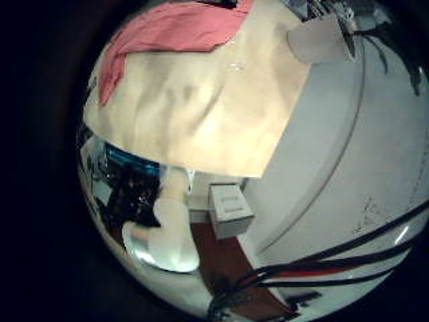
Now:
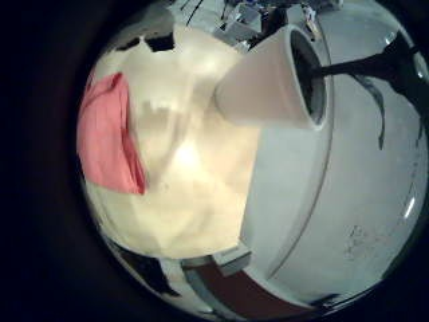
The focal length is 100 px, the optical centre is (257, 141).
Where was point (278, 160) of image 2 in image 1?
[307, 123]
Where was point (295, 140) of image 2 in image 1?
[327, 107]
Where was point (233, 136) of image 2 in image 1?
[293, 63]
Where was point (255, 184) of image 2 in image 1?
[279, 144]
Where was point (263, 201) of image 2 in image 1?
[283, 161]
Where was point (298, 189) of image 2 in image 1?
[321, 151]
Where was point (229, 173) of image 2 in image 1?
[284, 87]
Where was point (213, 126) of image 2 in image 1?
[283, 50]
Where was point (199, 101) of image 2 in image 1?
[278, 33]
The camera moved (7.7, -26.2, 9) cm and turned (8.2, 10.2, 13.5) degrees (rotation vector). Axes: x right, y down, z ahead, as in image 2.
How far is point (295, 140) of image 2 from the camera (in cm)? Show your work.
Match in image 1: (327, 107)
Lens distortion: too large to triangulate
Estimated depth: about 69.6 cm
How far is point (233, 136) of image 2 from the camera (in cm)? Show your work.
Match in image 1: (293, 63)
Lens distortion: too large to triangulate
Estimated depth: about 28.6 cm
